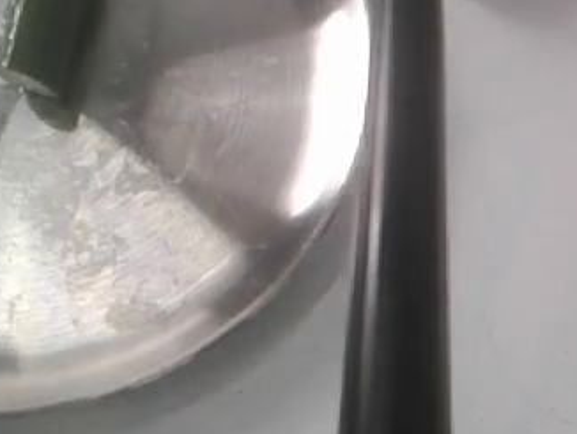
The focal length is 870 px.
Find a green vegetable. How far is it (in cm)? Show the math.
Position in the image: (38, 46)
Endpoints: (6, 4), (84, 22)
Size in pixels = √((84 − 6)² + (22 − 4)²) = 80 px
Physical size ≈ 3.0 cm
Distance = focal length × physical size ÷ size in pixels = 870 × 3.0 ÷ 80 = 32.6 cm
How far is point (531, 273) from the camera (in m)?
0.316
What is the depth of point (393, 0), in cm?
17.2
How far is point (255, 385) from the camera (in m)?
0.305
